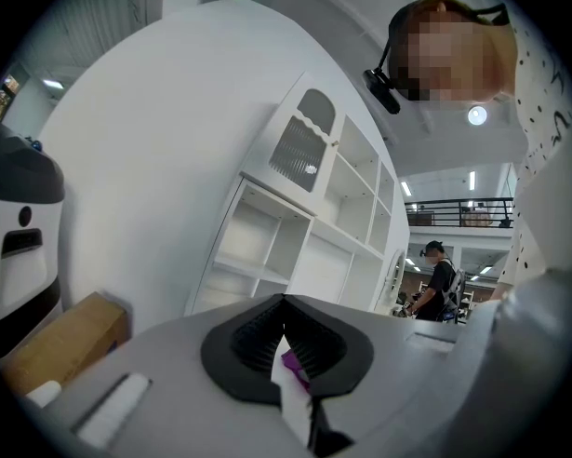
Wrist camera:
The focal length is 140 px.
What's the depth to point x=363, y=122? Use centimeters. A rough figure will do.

113

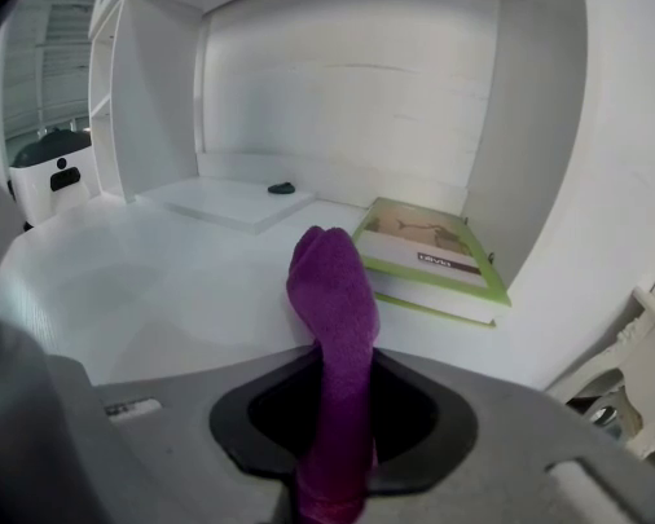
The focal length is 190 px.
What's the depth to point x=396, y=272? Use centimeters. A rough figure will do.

15

